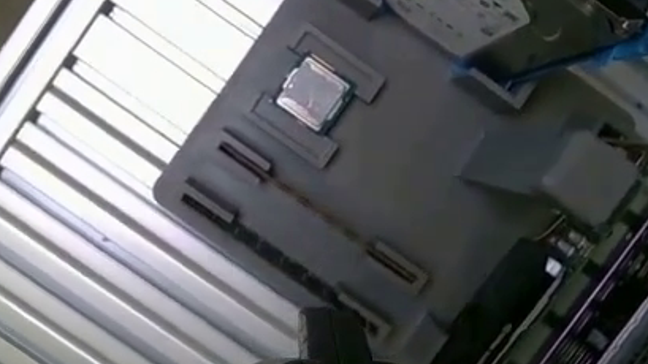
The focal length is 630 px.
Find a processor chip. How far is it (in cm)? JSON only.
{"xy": [312, 94], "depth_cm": 35.7}
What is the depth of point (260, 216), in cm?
37.0
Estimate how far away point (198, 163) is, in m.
0.368
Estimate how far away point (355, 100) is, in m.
0.369
